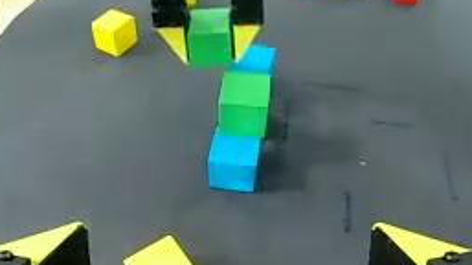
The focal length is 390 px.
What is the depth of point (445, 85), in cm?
33.8
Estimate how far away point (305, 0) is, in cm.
44.2
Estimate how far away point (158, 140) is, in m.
0.28
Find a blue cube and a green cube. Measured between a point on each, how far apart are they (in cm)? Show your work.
Blue cube: pixel (234, 161), depth ≈ 23.6 cm
Green cube: pixel (245, 92), depth ≈ 23.8 cm
Difference across the image ≈ 4.2 cm
Depth difference = 23.8 - 23.6 = 0.2 cm
Straight-line distance = √(difference across the image² + depth difference²) = √(4.2² + 0.2²) = 4.2 cm
